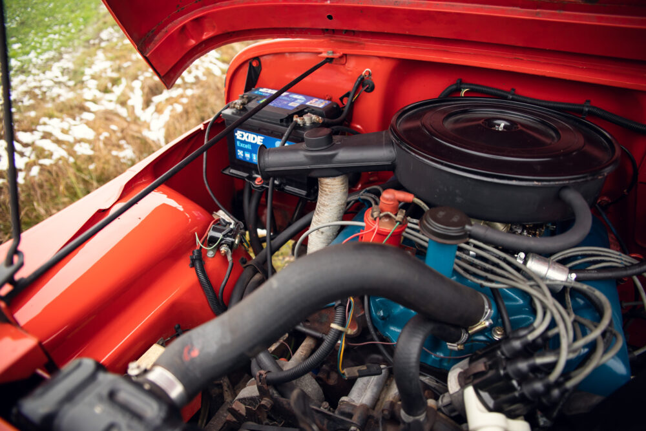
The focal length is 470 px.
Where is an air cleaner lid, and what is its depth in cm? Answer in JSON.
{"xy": [504, 140], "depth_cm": 78.2}
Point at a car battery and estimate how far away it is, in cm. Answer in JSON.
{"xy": [272, 133], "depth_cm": 101.3}
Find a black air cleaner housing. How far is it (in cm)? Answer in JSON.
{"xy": [469, 157], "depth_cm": 72.2}
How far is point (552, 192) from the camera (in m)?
0.673
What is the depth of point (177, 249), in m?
0.868
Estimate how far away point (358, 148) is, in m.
0.834
